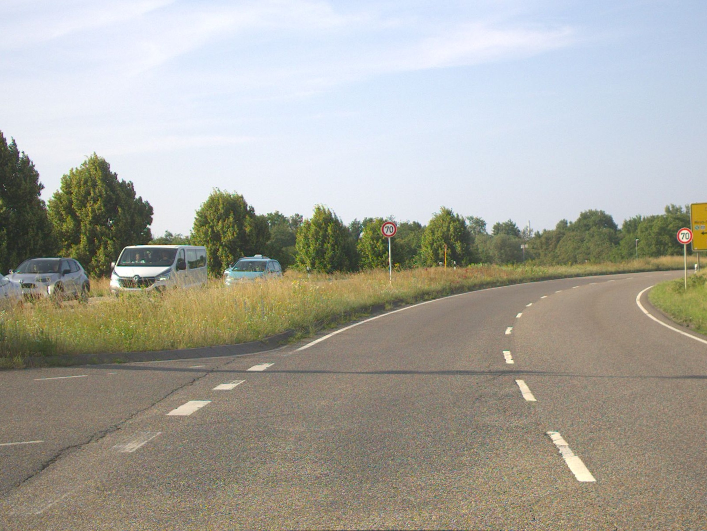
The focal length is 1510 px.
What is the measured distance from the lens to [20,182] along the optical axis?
76.2 m

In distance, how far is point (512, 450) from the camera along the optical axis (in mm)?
12313

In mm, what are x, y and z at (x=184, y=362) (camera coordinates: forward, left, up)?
(22074, 2454, -1397)

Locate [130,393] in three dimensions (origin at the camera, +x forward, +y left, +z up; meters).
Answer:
(17.35, 2.55, -1.45)

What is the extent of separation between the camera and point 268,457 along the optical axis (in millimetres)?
11913

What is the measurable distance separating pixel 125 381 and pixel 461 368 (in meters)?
5.00

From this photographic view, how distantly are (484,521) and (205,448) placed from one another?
4012mm

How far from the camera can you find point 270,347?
2533 centimetres

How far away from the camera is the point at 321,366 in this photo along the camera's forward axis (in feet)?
71.5

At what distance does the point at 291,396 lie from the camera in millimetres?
17002

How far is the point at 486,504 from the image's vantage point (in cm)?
960

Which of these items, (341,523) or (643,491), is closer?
(341,523)

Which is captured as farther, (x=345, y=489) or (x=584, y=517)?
(x=345, y=489)

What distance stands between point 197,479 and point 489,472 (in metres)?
2.12

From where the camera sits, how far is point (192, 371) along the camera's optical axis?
20.5 m

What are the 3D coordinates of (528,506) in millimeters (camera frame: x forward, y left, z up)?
(9549, -1106, -1509)

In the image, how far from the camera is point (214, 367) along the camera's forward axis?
21.4 metres

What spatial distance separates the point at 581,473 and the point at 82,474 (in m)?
3.57

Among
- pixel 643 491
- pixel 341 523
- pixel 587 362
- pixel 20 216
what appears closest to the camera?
pixel 341 523

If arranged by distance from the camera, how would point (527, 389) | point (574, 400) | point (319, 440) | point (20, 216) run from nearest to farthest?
point (319, 440)
point (574, 400)
point (527, 389)
point (20, 216)

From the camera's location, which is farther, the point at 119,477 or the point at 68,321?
the point at 68,321

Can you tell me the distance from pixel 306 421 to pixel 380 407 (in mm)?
1467

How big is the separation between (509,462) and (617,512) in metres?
2.39
